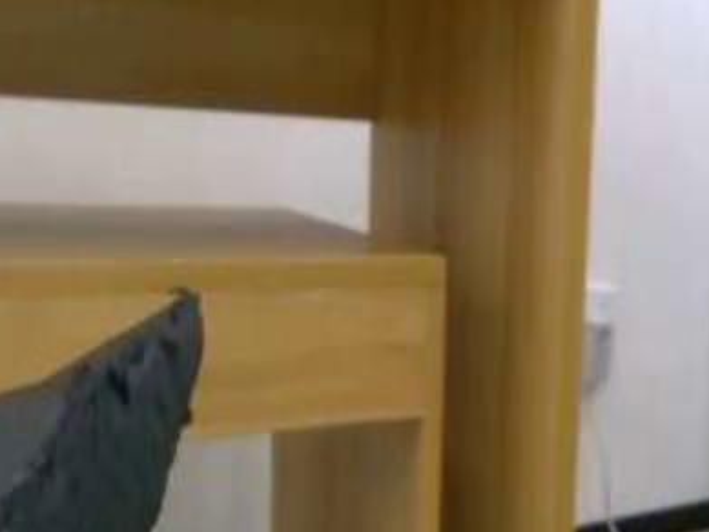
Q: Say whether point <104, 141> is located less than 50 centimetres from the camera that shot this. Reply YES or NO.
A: NO
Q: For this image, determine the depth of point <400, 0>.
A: The depth is 89.5 centimetres.
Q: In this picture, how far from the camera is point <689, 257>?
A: The depth is 154.9 centimetres.
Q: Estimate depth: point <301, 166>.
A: 129.1 centimetres.
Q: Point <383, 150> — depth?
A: Around 94.0 centimetres.
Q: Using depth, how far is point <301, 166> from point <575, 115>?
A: Approximately 68.0 centimetres.
